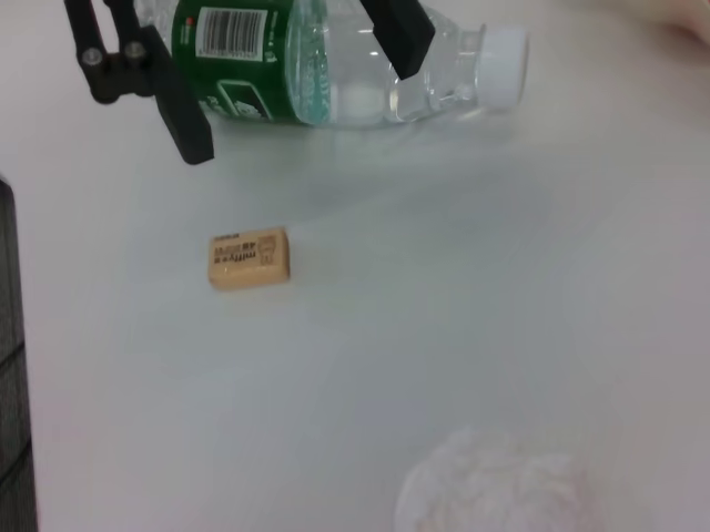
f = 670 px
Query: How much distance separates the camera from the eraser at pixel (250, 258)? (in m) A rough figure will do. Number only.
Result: 0.28
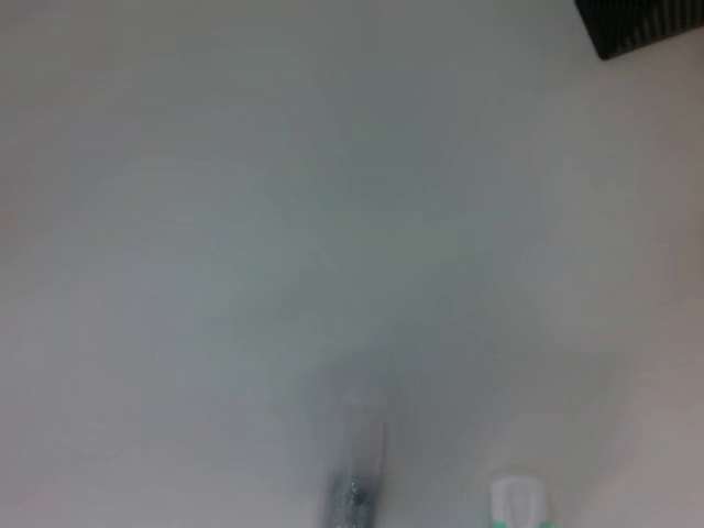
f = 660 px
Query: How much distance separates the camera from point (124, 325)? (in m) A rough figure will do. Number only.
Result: 0.19
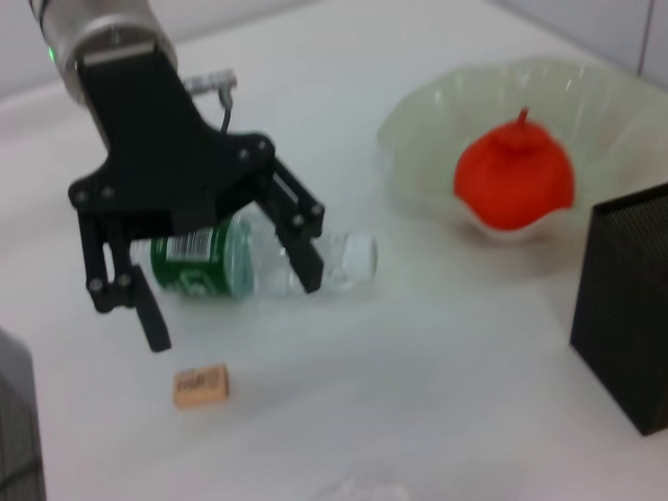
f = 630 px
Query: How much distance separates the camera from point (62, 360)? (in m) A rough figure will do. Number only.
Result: 0.44
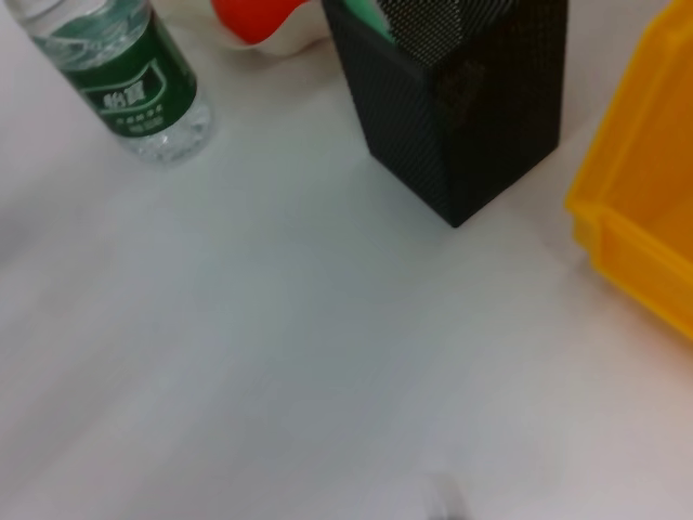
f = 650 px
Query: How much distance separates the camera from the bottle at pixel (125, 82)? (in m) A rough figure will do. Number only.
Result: 0.33
